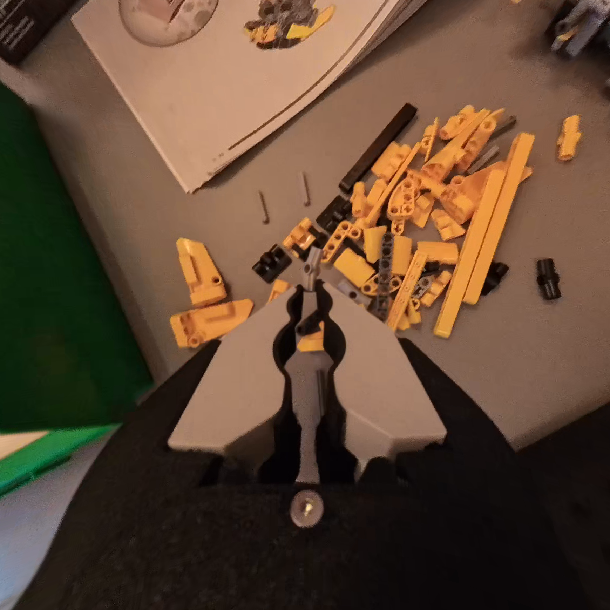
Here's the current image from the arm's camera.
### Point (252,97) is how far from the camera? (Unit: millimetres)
About 211 millimetres.

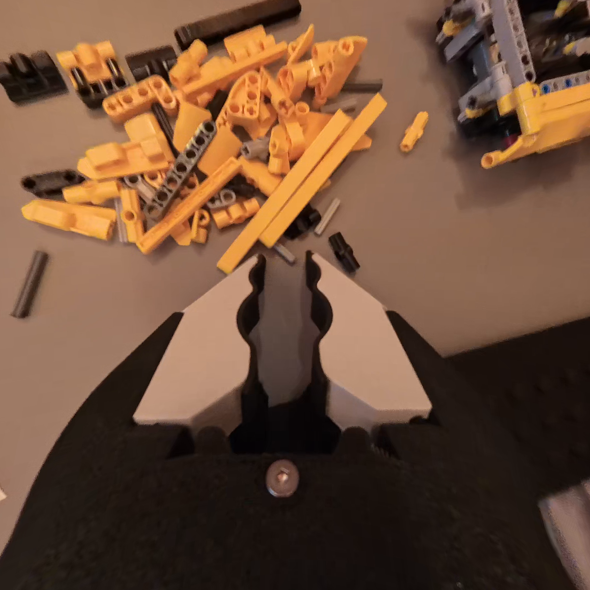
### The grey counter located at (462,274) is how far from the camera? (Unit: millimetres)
About 187 millimetres.

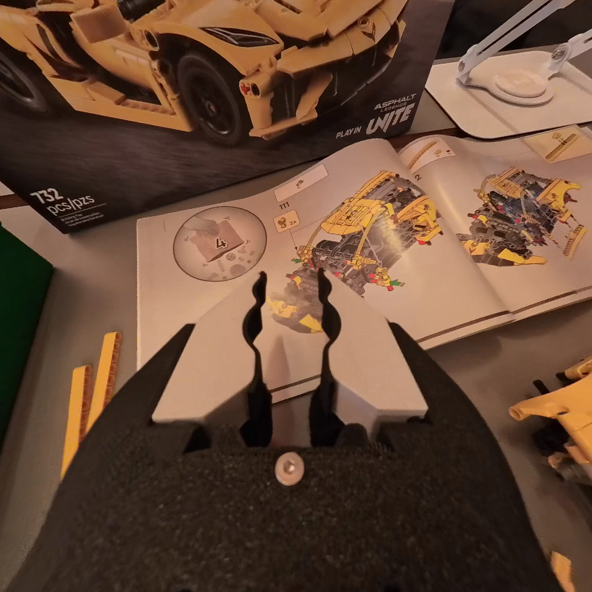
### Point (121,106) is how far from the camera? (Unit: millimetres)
About 175 millimetres.

